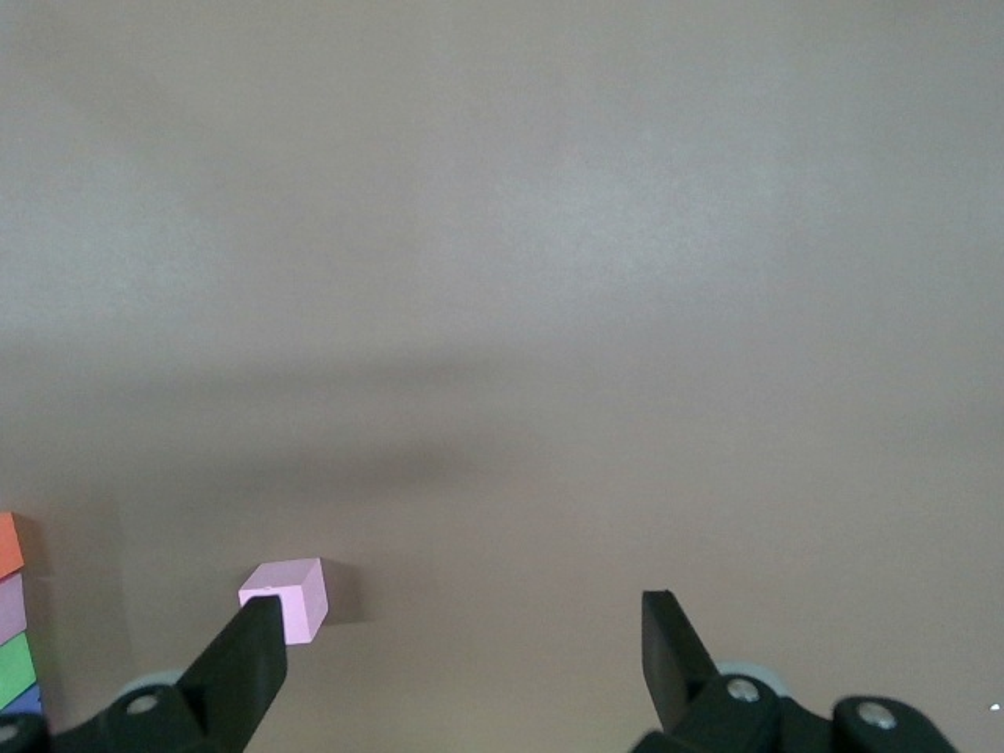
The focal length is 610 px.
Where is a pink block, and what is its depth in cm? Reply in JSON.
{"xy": [294, 581], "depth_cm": 58.0}
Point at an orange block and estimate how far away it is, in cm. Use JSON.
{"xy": [11, 560], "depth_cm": 61.7}
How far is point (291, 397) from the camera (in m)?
0.599
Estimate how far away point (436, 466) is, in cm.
60.9
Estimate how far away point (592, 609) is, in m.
0.631
